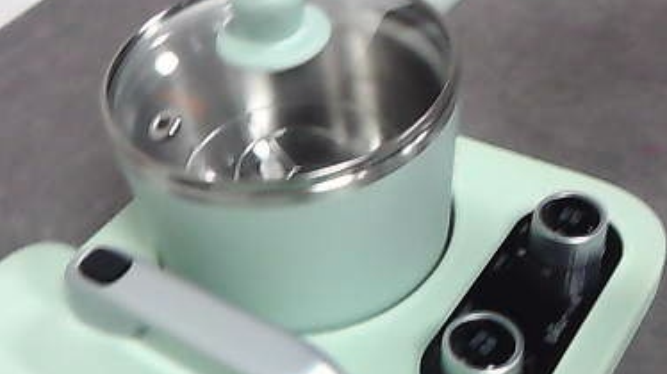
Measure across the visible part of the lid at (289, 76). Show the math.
Actual size ≈ 15.6 cm
Opposite edges: (105, 87), (456, 67)
Size in pixels = √((456 − 105)² + (87 − 67)²) = 352 px
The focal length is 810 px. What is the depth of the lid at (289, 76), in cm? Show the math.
Depth = focal length × actual size / size in pixels = 810 × 15.6 / 352 = 35.9 cm
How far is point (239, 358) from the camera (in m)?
0.288
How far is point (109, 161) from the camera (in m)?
0.567
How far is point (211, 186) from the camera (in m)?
0.320
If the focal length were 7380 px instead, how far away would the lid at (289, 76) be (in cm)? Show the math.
Depth = focal length × actual size / size in pixels = 7380 × 15.6 / 352 = 327.1 cm
